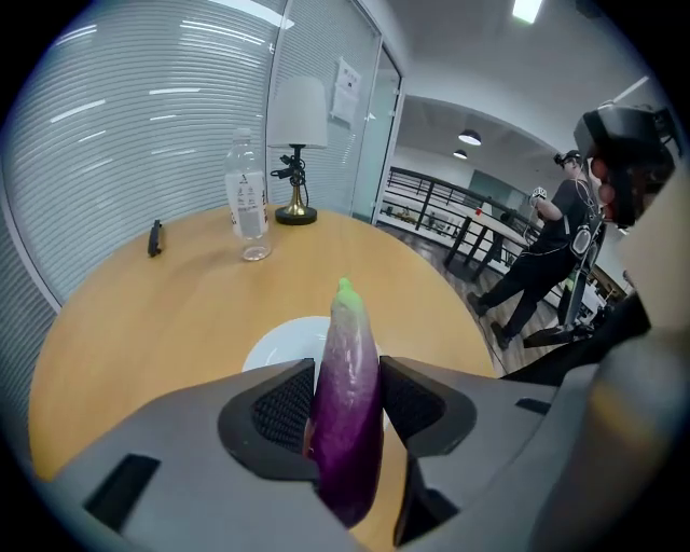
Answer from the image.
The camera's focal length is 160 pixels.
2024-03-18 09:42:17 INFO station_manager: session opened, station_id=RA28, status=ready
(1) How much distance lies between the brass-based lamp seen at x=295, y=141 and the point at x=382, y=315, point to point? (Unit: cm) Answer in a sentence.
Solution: It comes to 41.0 centimeters.
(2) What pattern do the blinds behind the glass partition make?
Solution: They make a pattern of thin, closely spaced horizontal lines.
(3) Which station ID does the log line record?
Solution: The log line records the station ID RA28.
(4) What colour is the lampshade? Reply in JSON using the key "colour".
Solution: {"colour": "white"}
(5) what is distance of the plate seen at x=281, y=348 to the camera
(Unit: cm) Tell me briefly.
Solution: Looks like 16.4 centimeters.
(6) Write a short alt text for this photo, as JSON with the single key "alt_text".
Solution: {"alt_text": "A gripper holds an eggplant over a round table with a lamp and a clear bottle, while a person stands in the background."}
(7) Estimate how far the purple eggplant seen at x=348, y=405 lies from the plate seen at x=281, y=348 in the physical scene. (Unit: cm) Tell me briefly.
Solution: Approximately 11.5 centimeters.
